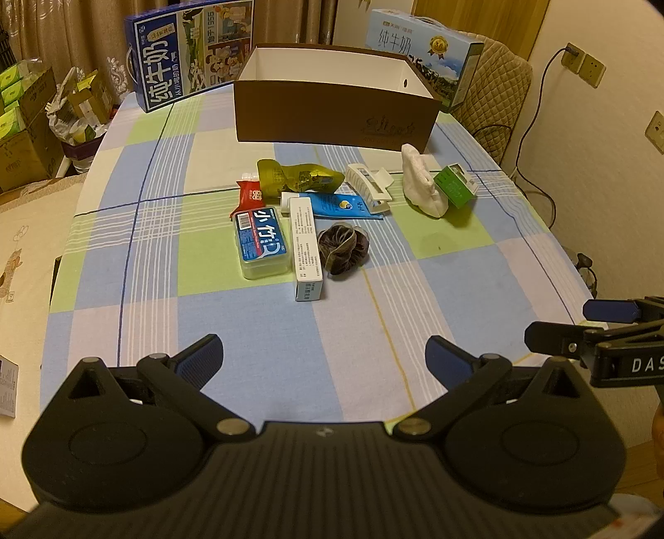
<question>Which would be more likely to stick out past the edges of a small coaster if placed on it, the brown box at column 316, row 94 or the long white carton at column 307, row 268?</question>
<answer>The brown box</answer>
<question>When packing a bag, which of the brown box at column 316, row 94 or the long white carton at column 307, row 268 is the bulkier item to fit in?</question>
<answer>The brown box</answer>
